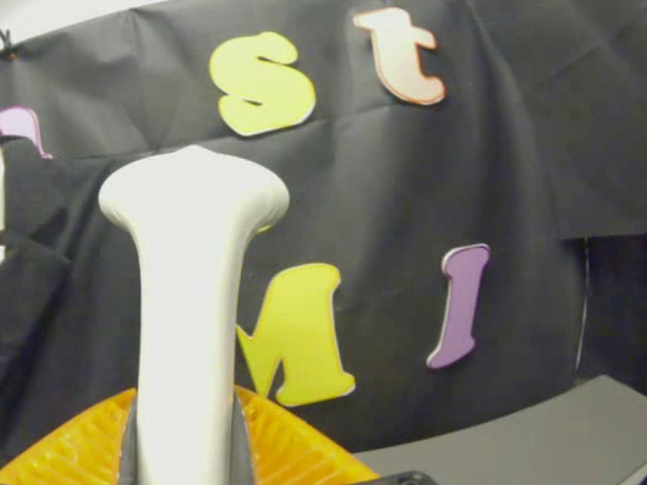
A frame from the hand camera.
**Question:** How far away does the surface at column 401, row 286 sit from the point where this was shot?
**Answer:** ~0.741 m

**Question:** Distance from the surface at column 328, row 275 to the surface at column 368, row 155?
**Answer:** ~0.264 m

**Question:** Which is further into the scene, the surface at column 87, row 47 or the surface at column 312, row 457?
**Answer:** The surface at column 87, row 47

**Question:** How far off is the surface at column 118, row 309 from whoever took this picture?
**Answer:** ~0.247 m

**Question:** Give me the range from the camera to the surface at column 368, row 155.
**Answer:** ~0.729 m

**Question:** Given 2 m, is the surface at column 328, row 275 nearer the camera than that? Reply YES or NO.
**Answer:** YES

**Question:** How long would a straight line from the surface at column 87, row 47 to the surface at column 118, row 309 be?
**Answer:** ~0.807 m

